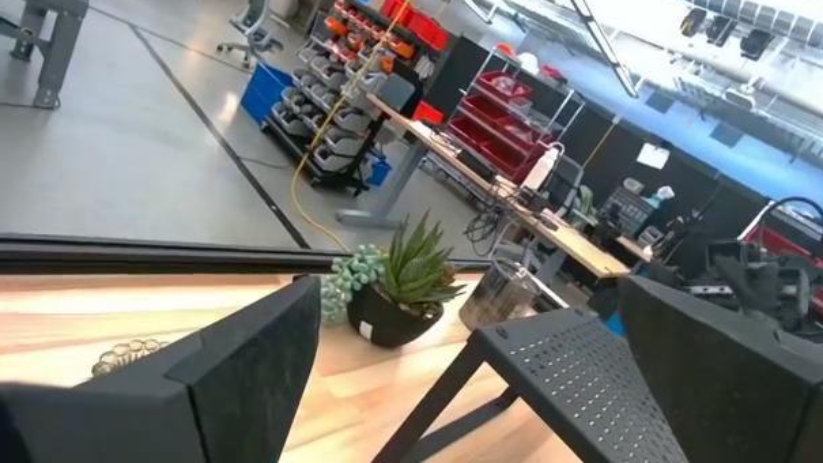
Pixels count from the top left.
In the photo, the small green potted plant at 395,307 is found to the left of the gripper.
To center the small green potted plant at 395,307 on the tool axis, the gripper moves 50 millimetres to the left and 161 millimetres down.
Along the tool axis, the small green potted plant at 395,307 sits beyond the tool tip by 266 millimetres.
